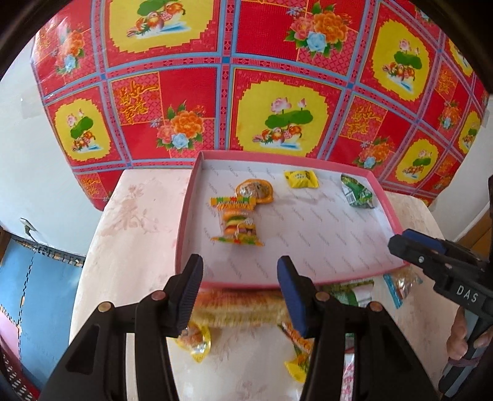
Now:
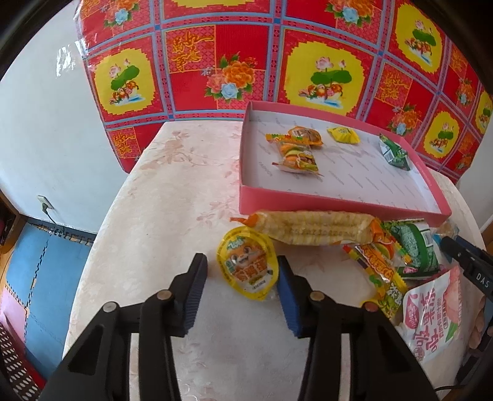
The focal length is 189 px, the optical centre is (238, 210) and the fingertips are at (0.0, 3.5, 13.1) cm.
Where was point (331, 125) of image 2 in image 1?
[288, 168]
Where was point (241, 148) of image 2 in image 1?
[181, 222]
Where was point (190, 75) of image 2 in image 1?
[140, 127]
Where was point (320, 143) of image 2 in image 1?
[269, 199]
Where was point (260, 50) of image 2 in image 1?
[208, 96]
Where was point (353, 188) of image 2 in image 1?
[298, 250]
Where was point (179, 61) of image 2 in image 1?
[128, 113]
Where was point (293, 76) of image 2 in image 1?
[245, 122]
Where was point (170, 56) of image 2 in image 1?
[119, 109]
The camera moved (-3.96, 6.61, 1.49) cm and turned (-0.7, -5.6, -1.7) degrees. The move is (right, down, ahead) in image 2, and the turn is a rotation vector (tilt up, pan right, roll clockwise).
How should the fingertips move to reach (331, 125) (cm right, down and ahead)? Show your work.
Match in image 1: (288, 168)
Lens distortion: too large to triangulate
Depth by eye: about 23.9 cm
Right of the camera: about 13.9 cm
Down from the camera: about -12.7 cm
From the fingertips = (right, down, depth) - fingertips = (13.9, -12.7, 23.9) - (0.0, 3.5, 13.1) = (13.9, -16.2, 10.8) cm
Between the fingers? no
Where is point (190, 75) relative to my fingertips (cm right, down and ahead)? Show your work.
Match in image 1: (140, 127)
Lens distortion: too large to triangulate
Depth by eye: about 19.9 cm
Right of the camera: about -6.5 cm
Down from the camera: about -18.0 cm
From the fingertips = (right, down, depth) - fingertips = (-6.5, -18.0, 19.9) - (0.0, 3.5, 13.1) = (-6.5, -21.5, 6.8) cm
Between the fingers? no
